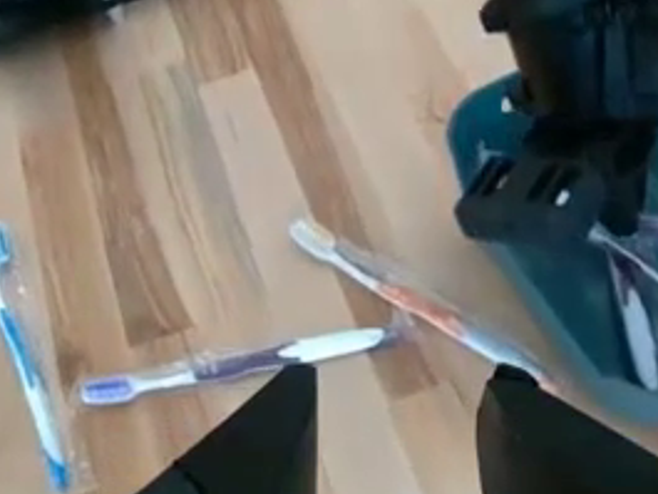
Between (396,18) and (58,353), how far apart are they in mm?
335

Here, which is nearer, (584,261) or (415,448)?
(415,448)

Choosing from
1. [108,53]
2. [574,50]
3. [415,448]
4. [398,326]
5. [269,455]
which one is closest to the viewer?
[269,455]

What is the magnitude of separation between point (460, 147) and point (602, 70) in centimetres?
13.1

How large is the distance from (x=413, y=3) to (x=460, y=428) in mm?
325

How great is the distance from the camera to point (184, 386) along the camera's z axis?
464mm

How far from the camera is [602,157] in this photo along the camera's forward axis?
0.347 meters

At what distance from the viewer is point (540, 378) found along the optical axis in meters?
0.445

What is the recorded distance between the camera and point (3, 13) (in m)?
0.598

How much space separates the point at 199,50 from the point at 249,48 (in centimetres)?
3.7

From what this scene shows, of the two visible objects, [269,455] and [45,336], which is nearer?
[269,455]

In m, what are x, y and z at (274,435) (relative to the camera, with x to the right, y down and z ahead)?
(-0.006, 0.019, 0.082)

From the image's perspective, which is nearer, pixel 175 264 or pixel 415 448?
pixel 415 448

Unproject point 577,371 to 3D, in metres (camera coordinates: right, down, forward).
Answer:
(0.130, 0.065, 0.420)

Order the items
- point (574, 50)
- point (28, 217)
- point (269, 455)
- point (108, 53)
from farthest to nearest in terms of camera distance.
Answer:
1. point (108, 53)
2. point (28, 217)
3. point (574, 50)
4. point (269, 455)

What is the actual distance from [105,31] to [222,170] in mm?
168

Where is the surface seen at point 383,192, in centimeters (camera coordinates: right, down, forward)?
(3.5, -3.5, 52.1)

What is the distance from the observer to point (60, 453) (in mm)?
449

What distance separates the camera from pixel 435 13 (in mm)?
598

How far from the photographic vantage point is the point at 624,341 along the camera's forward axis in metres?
0.447

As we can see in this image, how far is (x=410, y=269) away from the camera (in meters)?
0.490

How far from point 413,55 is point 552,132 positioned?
0.239 meters

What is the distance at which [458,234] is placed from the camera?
50.2cm
